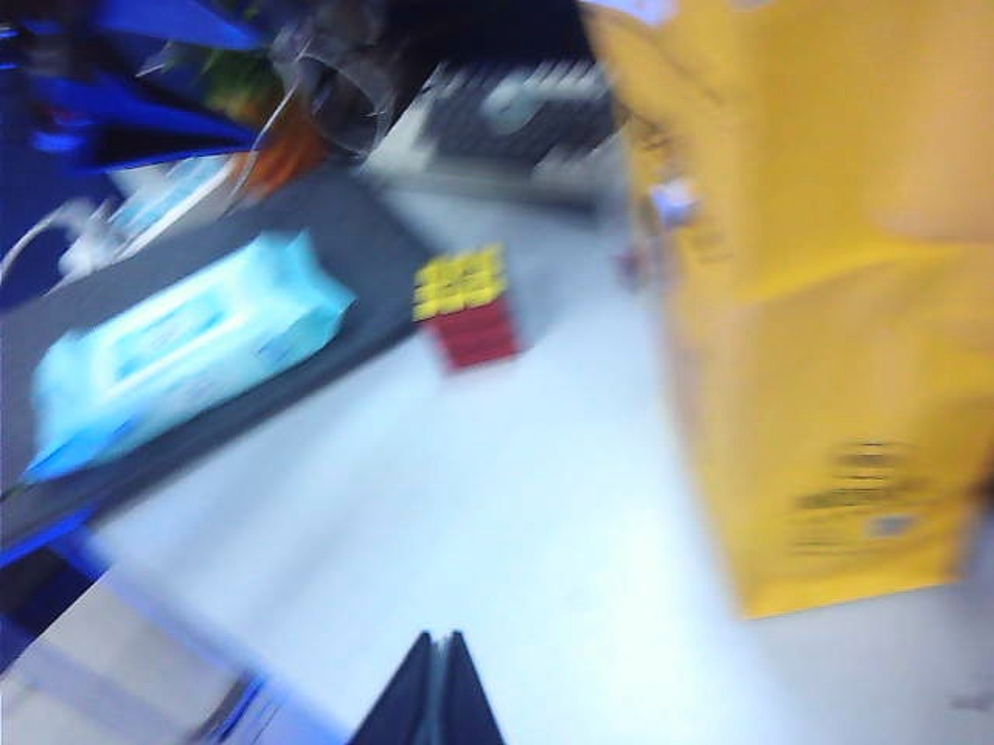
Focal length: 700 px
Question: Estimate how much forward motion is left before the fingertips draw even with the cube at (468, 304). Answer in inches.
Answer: About 14.0 inches

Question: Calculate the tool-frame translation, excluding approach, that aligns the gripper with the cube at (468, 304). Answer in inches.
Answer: 0.9 inches to the left, then 4.9 inches down

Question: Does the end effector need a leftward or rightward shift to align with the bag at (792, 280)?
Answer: Right

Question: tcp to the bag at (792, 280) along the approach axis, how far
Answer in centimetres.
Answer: About 11.7 centimetres

